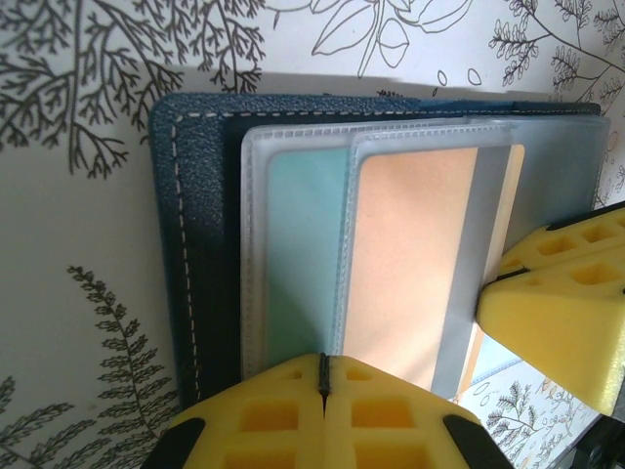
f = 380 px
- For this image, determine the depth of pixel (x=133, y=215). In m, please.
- 0.065 m from the camera.
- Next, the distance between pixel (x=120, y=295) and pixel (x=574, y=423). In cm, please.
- Close to 34.1 cm.
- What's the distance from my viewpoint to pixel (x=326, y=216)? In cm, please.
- About 7.8 cm from the camera.
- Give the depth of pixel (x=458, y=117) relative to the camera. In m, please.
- It's 0.095 m away.
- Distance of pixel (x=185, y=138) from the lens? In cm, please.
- Maybe 6.3 cm.
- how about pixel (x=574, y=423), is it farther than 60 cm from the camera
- Nope
